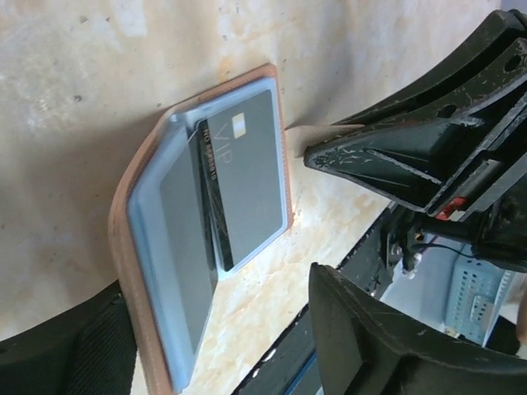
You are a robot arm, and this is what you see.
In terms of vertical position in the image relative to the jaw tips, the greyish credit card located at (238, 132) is further up.
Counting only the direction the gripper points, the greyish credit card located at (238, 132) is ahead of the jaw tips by 8.0 centimeters.
